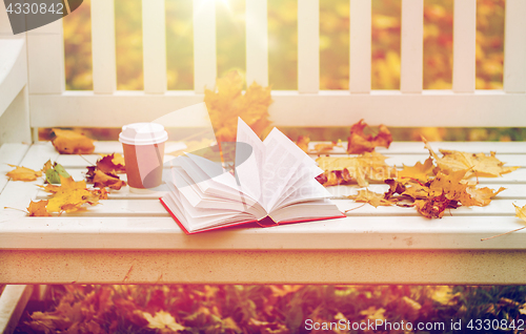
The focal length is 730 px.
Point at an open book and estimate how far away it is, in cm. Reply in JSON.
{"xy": [247, 186], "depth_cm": 113.6}
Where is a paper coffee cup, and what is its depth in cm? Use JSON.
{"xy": [143, 153], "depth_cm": 126.1}
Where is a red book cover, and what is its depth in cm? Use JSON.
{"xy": [251, 224], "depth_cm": 116.0}
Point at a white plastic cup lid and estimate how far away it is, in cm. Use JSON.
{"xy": [143, 133], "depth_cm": 125.0}
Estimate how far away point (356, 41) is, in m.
1.603
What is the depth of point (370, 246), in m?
1.152
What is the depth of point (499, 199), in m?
1.278
